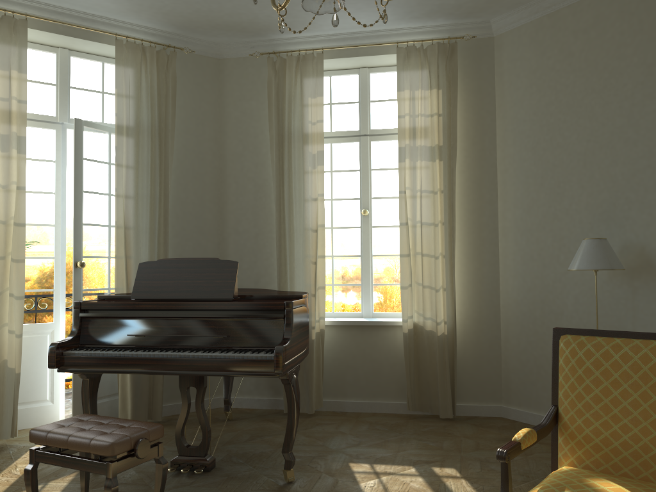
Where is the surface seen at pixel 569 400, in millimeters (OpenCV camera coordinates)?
(998, 636, 2343)

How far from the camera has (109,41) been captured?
16.9 ft

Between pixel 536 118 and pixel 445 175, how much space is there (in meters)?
0.90

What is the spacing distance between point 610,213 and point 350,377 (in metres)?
2.67

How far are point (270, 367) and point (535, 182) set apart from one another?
2.92 m

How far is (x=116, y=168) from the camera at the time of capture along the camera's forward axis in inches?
196

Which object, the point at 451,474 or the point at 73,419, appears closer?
the point at 73,419

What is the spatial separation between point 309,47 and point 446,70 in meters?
1.37

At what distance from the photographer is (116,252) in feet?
16.2

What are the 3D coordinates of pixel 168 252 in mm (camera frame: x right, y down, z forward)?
(-1448, 55, 5148)

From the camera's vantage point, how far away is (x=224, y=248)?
18.6 feet

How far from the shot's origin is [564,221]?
4664mm

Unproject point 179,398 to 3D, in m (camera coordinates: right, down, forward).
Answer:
(-1.41, 1.44, 5.38)

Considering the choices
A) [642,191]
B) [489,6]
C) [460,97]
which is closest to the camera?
[642,191]

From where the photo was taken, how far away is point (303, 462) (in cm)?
399

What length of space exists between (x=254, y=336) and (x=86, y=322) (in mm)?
1169

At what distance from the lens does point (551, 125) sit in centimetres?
478

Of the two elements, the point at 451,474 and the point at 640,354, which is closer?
the point at 640,354

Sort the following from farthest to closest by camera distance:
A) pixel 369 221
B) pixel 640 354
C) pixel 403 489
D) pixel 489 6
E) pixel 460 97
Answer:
1. pixel 369 221
2. pixel 460 97
3. pixel 489 6
4. pixel 403 489
5. pixel 640 354

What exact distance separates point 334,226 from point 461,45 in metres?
2.11

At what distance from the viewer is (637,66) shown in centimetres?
420

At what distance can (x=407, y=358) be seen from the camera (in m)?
5.11

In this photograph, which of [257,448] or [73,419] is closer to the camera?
[73,419]
